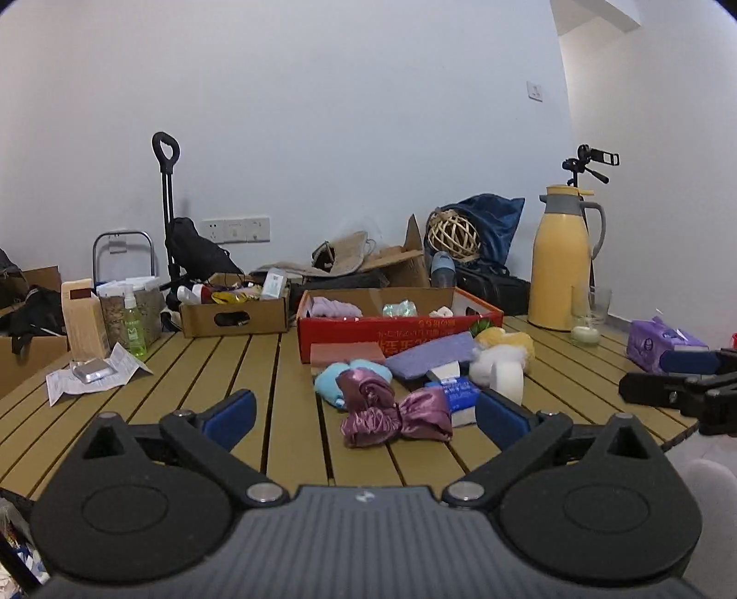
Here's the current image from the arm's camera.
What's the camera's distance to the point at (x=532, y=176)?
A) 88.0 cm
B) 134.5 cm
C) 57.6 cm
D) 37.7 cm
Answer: B
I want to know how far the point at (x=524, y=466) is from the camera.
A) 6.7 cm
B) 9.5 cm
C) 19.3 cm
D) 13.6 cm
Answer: A
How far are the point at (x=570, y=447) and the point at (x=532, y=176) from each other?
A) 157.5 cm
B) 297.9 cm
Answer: A
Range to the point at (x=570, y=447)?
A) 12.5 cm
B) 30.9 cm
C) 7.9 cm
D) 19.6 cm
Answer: C
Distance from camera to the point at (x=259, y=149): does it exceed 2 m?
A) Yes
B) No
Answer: B
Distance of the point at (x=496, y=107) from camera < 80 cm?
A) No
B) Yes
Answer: A
